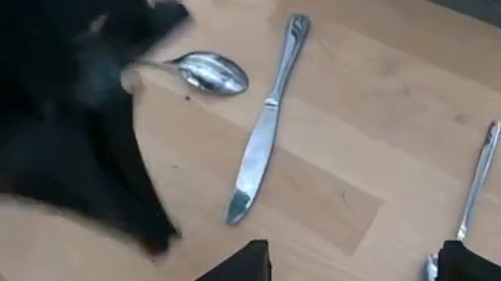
Operator: Reading the picture as a north-up map, is the slim silver handle at pixel <484, 160> further south than the knife handle at pixel <299, 21>?
Robot: yes
Operator: Does nudging the slim silver handle at pixel <484, 160> on its left side, as the camera sees it, move it farther or closer, relative to the knife handle at pixel <299, 21>?
Robot: farther
Operator: A caption banner slides in from one edge of the photo. From which edge, bottom or top, must it come to cover the slim silver handle at pixel <484, 160> before the knife handle at pixel <299, 21>?
Robot: bottom
